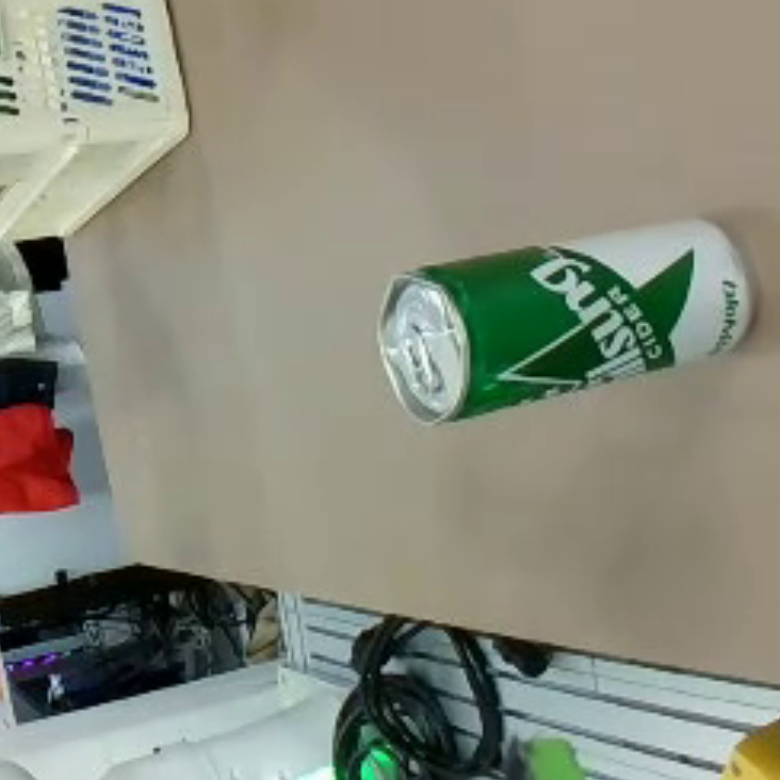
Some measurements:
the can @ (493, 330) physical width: 5 centimeters
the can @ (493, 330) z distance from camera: 35 centimeters
